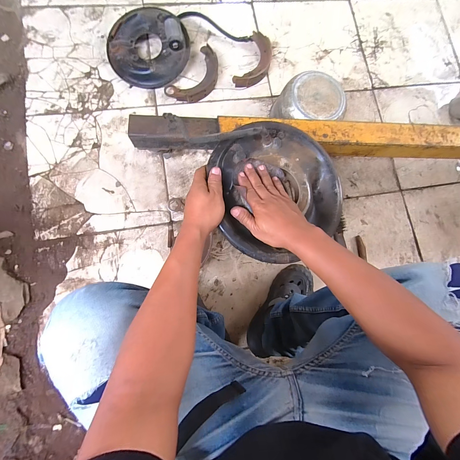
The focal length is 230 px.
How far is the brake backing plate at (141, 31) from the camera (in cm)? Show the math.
Edge pixels: (106, 47), (190, 47)
Actual span across the line of sight ~ 27.5 cm
Apparent span = 190 - 106 = 84 px
Distance from the camera = focal length * actual span / apparent span = 230 * 27.5 / 84 = 75.3 cm
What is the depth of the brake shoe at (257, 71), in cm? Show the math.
Edge pixels: (261, 32), (237, 87)
Actual span across the line of sight ~ 21.4 cm
Apparent span = sqrt((261 - 237)**2 + (87 - 32)**2) = 60 px
Distance from the camera = focal length * actual span / apparent span = 230 * 21.4 / 60 = 82.0 cm
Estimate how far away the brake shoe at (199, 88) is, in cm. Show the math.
Edge pixels: (211, 48), (167, 96)
Actual span across the line of sight ~ 22.3 cm
Apparent span = sqrt((211 - 167)**2 + (96 - 48)**2) = 65 px
Distance from the camera = focal length * actual span / apparent span = 230 * 22.3 / 65 = 78.9 cm
